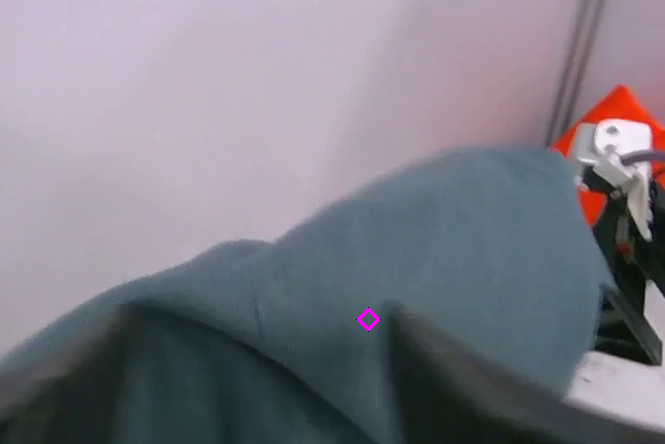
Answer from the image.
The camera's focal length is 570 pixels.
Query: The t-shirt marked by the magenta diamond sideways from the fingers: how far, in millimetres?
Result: 31 millimeters right
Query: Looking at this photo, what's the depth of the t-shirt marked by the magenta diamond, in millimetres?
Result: 154 millimeters
